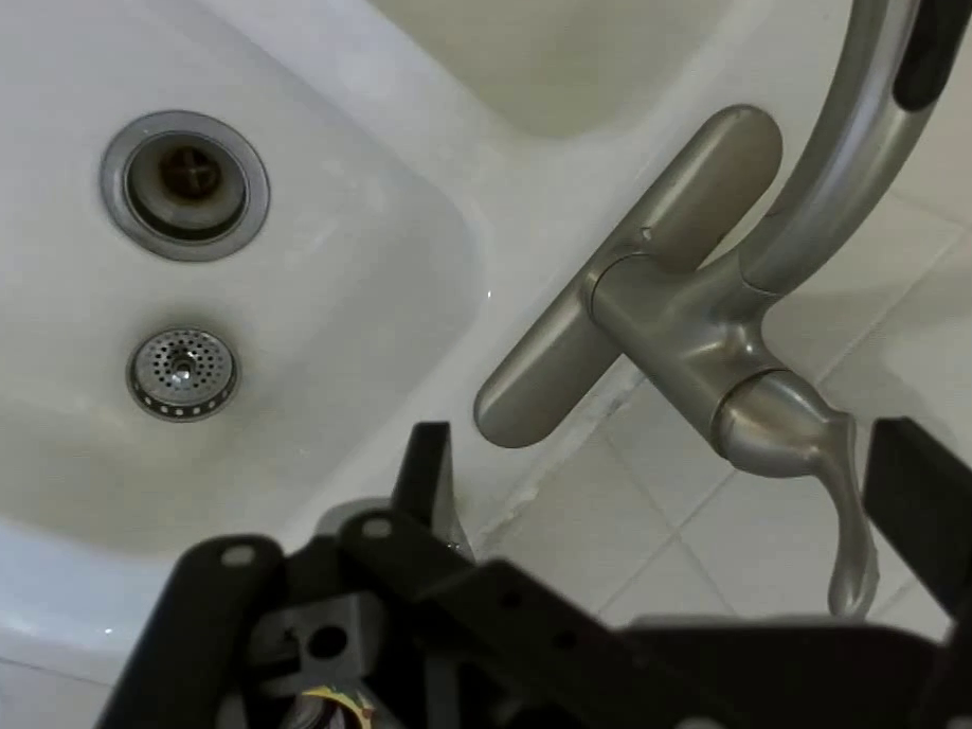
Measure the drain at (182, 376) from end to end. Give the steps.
Real size ≈ 7.3 cm
Edges: (182, 329), (182, 421)
Size in pixels = 421 − 329 = 92 px
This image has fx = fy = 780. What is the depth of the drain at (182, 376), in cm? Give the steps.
Depth = focal length × real size / size in pixels = 780 × 7.3 / 92 = 61.9 cm
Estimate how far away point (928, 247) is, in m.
0.404
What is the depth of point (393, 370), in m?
0.544
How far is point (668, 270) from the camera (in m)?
0.425
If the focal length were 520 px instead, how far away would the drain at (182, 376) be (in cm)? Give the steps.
Depth = focal length × real size / size in pixels = 520 × 7.3 / 92 = 41.3 cm
